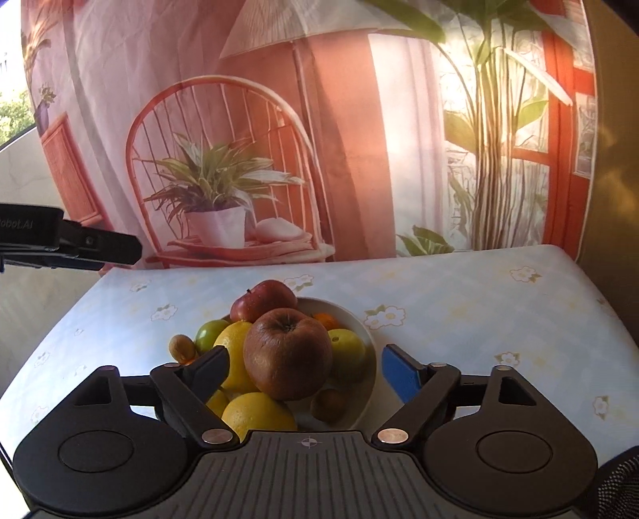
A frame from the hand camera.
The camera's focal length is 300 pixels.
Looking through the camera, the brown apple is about 18.4 cm away.
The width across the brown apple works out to 6.3 cm.
